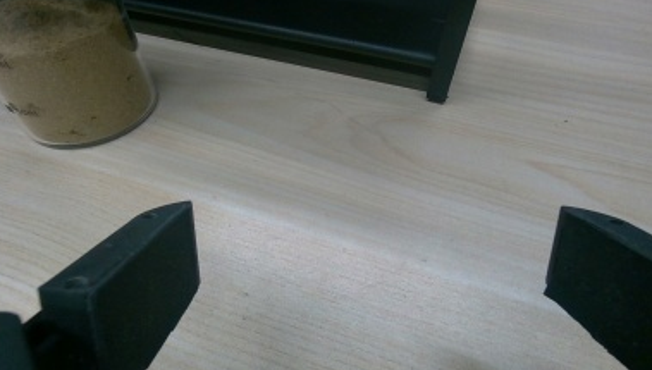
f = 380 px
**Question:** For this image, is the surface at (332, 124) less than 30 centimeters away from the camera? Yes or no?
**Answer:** yes

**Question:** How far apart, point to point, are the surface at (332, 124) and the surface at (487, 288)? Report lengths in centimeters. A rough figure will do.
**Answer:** ~12 centimeters

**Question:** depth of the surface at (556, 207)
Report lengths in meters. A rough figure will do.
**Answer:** ~0.18 meters

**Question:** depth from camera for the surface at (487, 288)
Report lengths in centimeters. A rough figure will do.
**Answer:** ~15 centimeters

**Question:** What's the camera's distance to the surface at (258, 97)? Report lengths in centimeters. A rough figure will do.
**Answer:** ~24 centimeters

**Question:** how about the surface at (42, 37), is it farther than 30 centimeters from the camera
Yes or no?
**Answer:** no

